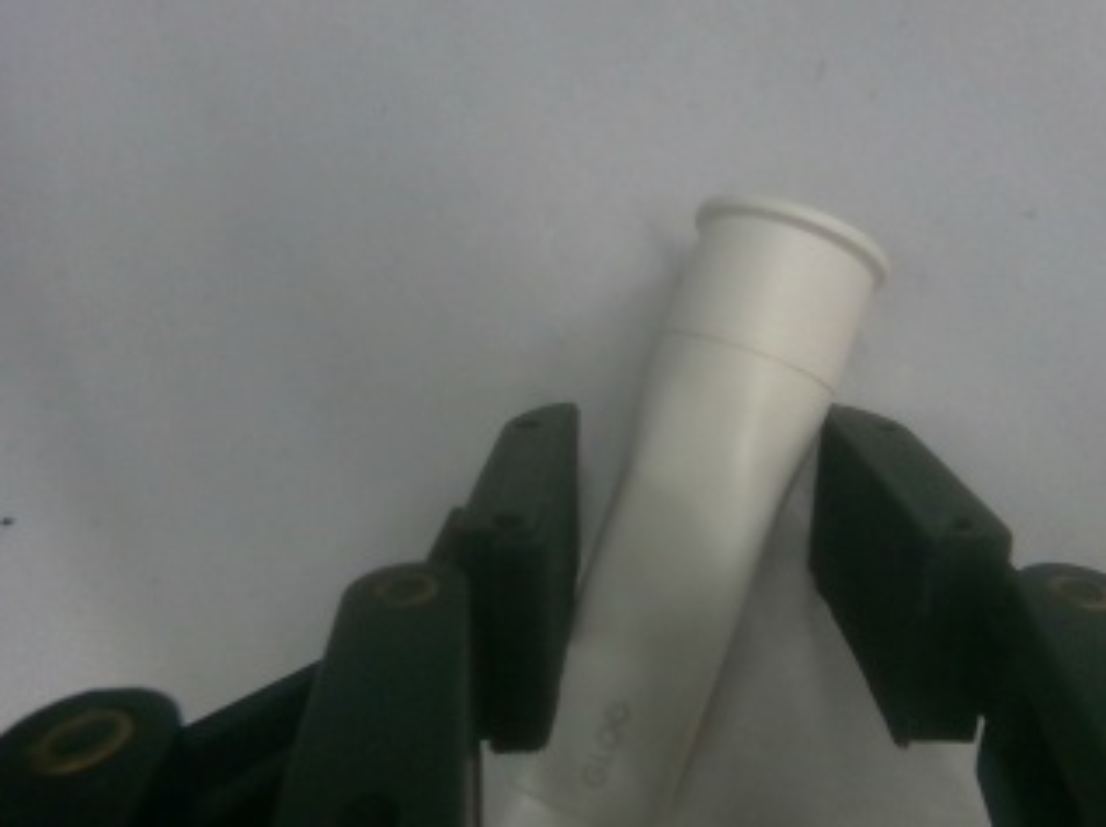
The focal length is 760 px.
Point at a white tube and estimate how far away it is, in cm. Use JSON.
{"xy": [784, 272], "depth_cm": 9.5}
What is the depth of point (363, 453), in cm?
12.0
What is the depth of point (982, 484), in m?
0.111
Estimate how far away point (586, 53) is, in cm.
12.6
